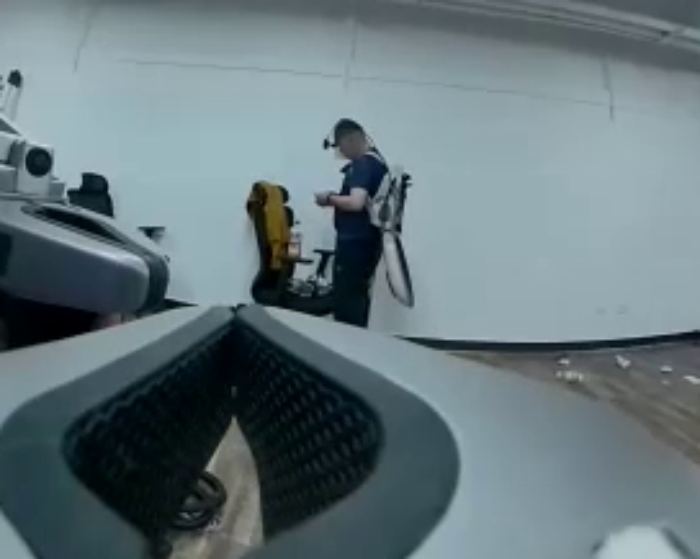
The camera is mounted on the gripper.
point (477, 240) distance from lens: 3.7 metres
point (55, 45) distance from lens: 2.9 metres
point (492, 50) distance from lens: 3.4 metres
point (361, 315) distance from lens: 2.9 metres
point (485, 292) distance from lens: 3.7 metres
point (593, 32) distance from lens: 3.5 metres
